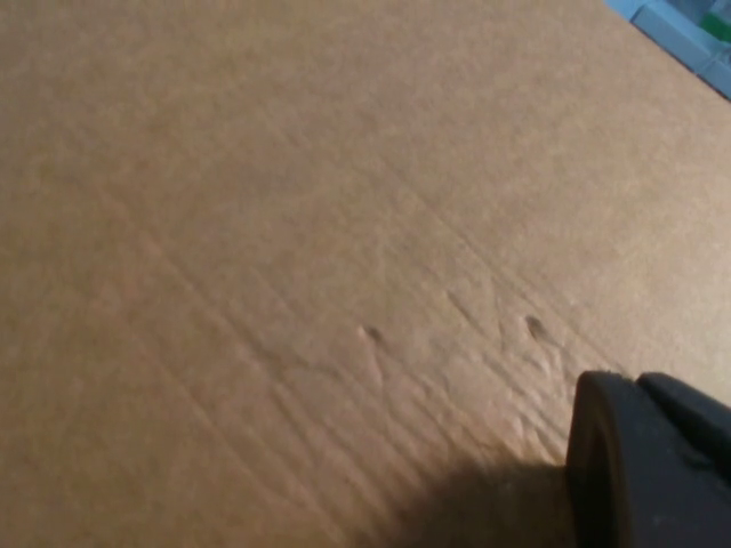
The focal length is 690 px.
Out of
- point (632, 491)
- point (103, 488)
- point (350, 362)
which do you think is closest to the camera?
point (632, 491)

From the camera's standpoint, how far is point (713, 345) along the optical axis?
9.24 inches

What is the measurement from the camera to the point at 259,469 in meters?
0.154

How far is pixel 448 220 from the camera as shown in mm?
225

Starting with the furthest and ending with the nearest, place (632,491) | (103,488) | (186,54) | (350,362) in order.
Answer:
(186,54) > (350,362) > (103,488) > (632,491)

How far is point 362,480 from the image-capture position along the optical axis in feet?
0.528

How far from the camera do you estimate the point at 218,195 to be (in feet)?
0.646

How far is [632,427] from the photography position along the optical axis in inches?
3.76

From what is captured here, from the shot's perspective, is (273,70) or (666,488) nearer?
(666,488)

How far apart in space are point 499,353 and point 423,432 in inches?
1.52

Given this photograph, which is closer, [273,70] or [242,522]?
[242,522]

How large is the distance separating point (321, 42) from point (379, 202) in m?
0.079

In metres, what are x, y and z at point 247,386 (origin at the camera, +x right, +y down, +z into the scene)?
(-0.027, 0.025, 0.165)

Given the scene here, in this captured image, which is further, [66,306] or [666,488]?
[66,306]

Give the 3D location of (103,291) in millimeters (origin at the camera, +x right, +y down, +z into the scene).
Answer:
(-61, 2, 166)

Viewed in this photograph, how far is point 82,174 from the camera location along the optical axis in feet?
0.608

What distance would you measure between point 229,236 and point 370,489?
0.253 ft

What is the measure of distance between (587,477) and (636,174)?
8.07 inches

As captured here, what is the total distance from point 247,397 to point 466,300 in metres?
0.076

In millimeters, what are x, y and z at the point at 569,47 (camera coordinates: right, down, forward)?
(99, -111, 327)

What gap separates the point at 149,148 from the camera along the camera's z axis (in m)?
0.199

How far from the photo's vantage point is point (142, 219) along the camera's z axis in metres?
0.183

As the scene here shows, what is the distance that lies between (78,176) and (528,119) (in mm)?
174
